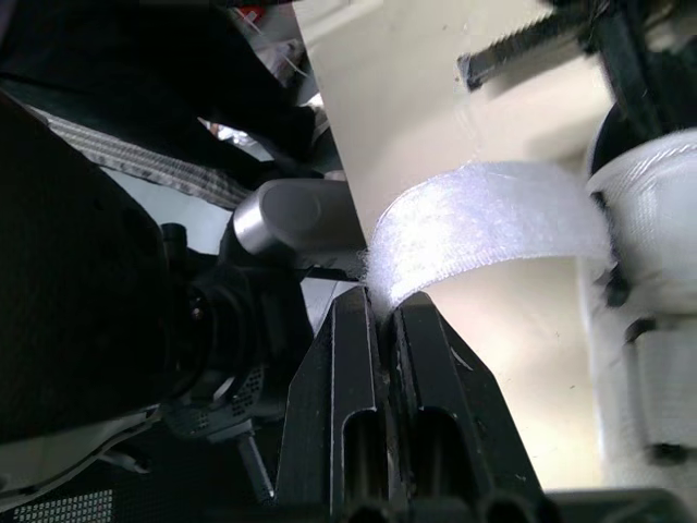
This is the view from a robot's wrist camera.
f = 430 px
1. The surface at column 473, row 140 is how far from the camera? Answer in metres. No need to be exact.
0.20 m
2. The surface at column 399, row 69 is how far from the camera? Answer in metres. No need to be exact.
0.23 m
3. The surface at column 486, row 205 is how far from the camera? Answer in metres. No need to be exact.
0.08 m
